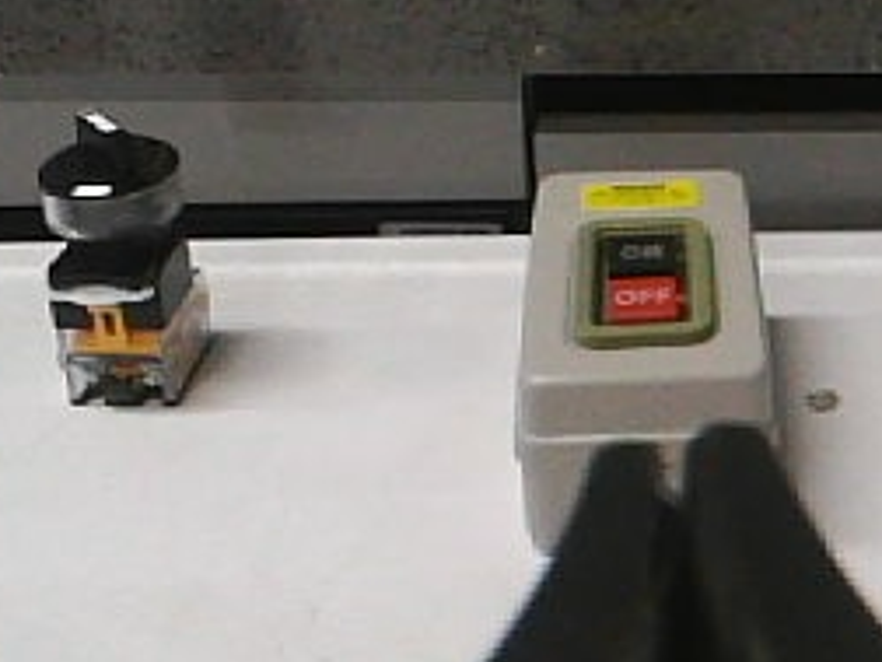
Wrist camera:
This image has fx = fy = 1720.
> Let me check the distance from the grey box near (642, 355) to the black-knobbed switch near (127, 267).
14.0 centimetres.
> How long is the black-knobbed switch at its longest point?
7.5 centimetres.
